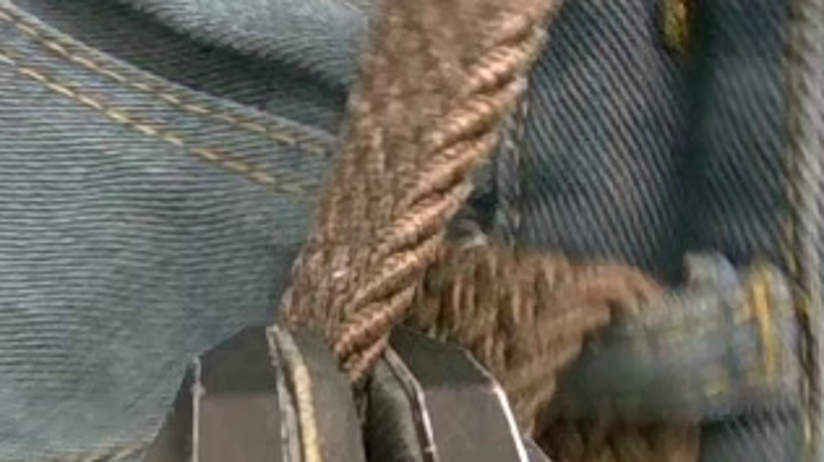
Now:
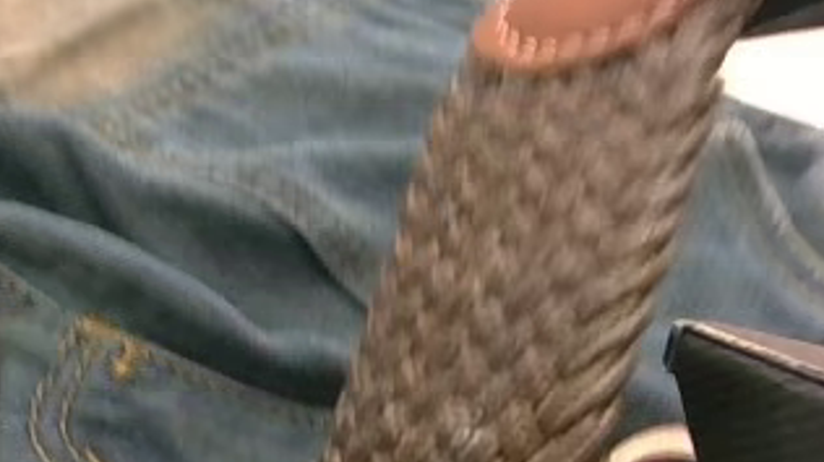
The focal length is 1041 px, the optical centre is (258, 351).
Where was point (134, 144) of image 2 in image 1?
out of view
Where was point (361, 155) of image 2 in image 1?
out of view
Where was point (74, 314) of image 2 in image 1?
out of view
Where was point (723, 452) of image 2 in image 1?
on the gripper
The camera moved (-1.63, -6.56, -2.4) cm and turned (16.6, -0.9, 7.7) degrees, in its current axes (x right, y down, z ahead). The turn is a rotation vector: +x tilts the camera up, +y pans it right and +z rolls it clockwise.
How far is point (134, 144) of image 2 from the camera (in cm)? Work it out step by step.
In image 1: out of view, so can't triangulate
Depth ~ 29.5 cm
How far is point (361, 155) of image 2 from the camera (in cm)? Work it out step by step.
In image 1: out of view, so can't triangulate
Depth ~ 29.5 cm
